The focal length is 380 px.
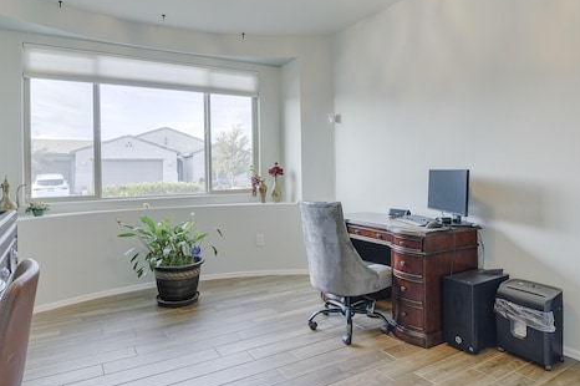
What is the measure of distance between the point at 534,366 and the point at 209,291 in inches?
113

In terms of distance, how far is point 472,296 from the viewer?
8.51ft

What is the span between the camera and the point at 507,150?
281 centimetres

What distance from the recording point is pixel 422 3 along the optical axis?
3.35m

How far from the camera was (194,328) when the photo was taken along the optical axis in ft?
10.3

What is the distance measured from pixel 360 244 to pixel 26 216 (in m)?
3.26

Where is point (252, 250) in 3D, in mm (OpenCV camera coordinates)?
(-448, 681, 4573)

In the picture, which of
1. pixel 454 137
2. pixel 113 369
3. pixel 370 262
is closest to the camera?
pixel 113 369

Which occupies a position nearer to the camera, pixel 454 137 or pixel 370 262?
pixel 454 137

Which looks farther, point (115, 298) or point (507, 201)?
point (115, 298)

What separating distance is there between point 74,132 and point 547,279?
4.46 m

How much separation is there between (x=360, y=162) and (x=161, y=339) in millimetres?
2607

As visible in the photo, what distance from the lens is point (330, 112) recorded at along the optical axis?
15.2ft

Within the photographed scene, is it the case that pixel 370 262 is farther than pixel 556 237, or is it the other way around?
pixel 370 262

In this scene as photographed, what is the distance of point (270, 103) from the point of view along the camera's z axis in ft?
16.3

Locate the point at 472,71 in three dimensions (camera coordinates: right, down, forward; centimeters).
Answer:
(149, -100, 300)

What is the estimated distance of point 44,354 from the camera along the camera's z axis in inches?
108

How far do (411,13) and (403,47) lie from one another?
319mm

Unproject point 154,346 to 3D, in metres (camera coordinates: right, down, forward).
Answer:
(-0.98, 1.11, 2.85)

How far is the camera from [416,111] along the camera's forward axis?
11.5ft

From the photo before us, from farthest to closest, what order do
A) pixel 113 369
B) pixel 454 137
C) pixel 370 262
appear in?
pixel 370 262 → pixel 454 137 → pixel 113 369

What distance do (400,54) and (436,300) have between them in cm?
232

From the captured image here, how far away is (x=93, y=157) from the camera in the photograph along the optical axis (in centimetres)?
410
